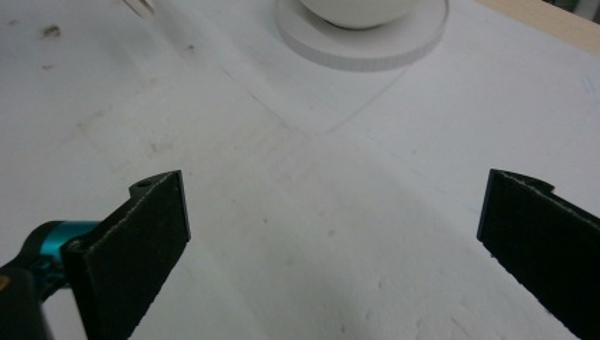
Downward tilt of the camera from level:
61 deg
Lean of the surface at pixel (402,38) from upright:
87 deg
